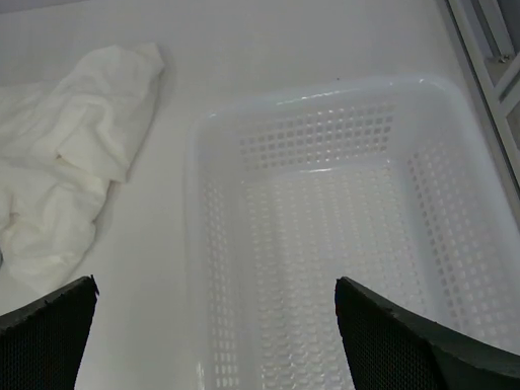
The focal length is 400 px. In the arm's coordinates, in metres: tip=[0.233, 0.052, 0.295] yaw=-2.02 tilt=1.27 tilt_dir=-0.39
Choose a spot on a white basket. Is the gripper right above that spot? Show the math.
White basket: at (202, 287)
Spot straight below the gripper: (260, 353)
Offset right in the image ≈ -0.043 m
Offset up in the image ≈ 0.047 m
Image right, in the arm's axes = (cos(yaw), sin(yaw)) = (cos(-2.02), sin(-2.02)) = (-0.434, -0.901)
Image up, in the arm's axes = (-sin(yaw), cos(yaw)) = (0.901, -0.434)
Move = offset right × image right + offset up × image up = -0.043 × (-0.434, -0.901) + 0.047 × (0.901, -0.434) = (0.061, 0.018) m
Target = tip + move = (0.233, 0.052) + (0.061, 0.018) = (0.294, 0.070) m
Distance to move = √(0.061² + 0.018²) = 0.064 m
Lined up (within 0.02 m)? 0.064 ≥ 0.02, so no
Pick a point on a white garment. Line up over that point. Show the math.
White garment: at (29, 155)
Spot straight below the gripper: (260, 353)
Offset right in the image ≈ -0.282 m
Offset up in the image ≈ 0.239 m
Image right, in the arm's axes = (cos(yaw), sin(yaw)) = (cos(-2.02), sin(-2.02)) = (-0.434, -0.901)
Image up, in the arm's axes = (-sin(yaw), cos(yaw)) = (0.901, -0.434)
Move = offset right × image right + offset up × image up = -0.282 × (-0.434, -0.901) + 0.239 × (0.901, -0.434) = (0.338, 0.150) m
Target = tip + move = (0.233, 0.052) + (0.338, 0.150) = (0.571, 0.202) m
Distance to move = √(0.338² + 0.150²) = 0.370 m
Lined up to begin with (within 0.02 m)? 0.370 ≥ 0.02, so no
